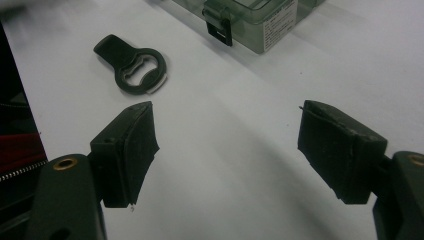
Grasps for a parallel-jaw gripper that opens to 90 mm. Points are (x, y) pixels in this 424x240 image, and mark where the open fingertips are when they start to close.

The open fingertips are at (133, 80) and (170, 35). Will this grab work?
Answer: No

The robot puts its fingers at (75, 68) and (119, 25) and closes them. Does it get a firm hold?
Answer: No

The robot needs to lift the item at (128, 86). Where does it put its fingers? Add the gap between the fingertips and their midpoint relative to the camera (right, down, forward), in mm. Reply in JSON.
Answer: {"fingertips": [[93, 92], [147, 31]], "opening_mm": 79, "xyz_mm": [-84, -56, 203]}

